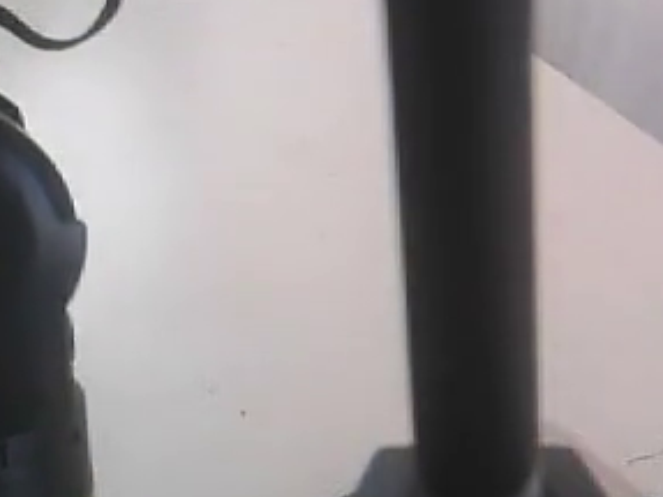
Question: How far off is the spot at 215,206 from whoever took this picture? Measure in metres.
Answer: 0.790

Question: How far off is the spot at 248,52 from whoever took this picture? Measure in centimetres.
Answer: 106.9

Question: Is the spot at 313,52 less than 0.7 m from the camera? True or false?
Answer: false

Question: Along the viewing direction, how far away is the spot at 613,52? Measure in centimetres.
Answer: 110.3

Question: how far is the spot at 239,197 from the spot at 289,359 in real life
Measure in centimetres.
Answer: 19.6

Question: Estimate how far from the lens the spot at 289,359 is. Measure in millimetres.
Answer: 640

